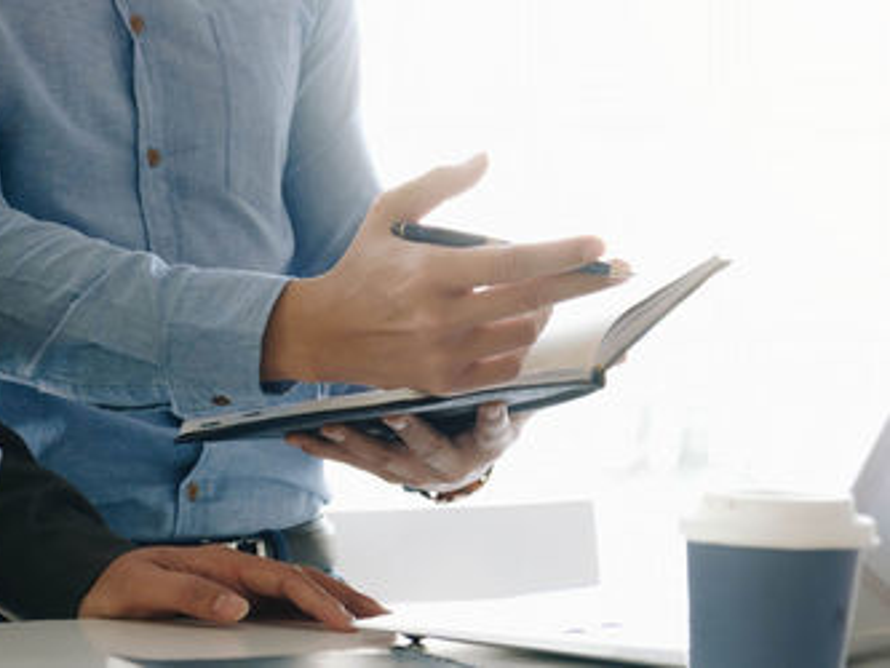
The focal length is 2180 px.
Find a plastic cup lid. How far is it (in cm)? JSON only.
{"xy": [779, 522], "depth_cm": 90.8}
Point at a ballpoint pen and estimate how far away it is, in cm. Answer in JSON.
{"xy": [482, 241], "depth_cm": 121.7}
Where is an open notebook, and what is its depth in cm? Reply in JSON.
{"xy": [535, 380], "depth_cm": 116.4}
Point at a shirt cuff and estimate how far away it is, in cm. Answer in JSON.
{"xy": [220, 343], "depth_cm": 132.5}
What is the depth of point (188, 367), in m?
1.348
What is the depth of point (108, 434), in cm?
157.0
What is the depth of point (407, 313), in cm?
120.3
